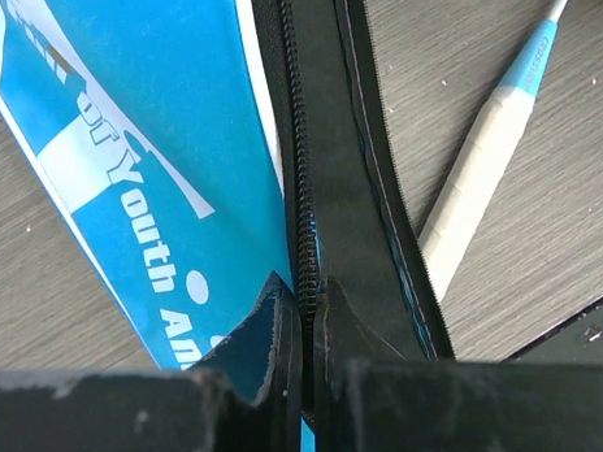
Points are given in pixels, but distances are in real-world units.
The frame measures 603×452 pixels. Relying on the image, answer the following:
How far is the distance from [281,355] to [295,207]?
0.134ft

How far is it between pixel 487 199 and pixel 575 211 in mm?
72

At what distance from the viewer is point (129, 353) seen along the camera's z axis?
0.944ft

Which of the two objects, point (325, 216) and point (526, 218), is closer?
point (325, 216)

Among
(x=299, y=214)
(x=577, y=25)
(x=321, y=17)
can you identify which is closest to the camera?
(x=299, y=214)

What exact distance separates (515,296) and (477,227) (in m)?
0.053

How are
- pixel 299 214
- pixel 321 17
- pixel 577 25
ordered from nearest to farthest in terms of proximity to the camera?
1. pixel 299 214
2. pixel 321 17
3. pixel 577 25

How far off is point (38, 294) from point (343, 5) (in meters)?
0.224

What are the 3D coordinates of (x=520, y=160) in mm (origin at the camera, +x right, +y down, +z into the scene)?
(130, -39, 298)

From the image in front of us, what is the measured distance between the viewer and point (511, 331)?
31.8cm

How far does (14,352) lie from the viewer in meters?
0.279

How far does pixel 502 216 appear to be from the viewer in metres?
0.303

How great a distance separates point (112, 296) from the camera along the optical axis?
0.278 m

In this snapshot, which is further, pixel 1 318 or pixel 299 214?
pixel 1 318

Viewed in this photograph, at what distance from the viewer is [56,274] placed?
275mm

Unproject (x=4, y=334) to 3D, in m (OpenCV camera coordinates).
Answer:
(-0.159, 0.058, 0.277)

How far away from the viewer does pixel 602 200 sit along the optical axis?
1.019 feet

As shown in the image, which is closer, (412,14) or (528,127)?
(412,14)

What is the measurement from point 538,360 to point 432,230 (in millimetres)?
134

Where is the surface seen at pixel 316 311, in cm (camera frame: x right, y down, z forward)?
(0.3, 1.8, 10.9)

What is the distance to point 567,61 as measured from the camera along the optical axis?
11.47 inches

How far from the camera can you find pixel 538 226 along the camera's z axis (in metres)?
0.308

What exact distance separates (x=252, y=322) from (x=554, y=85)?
26.8 cm
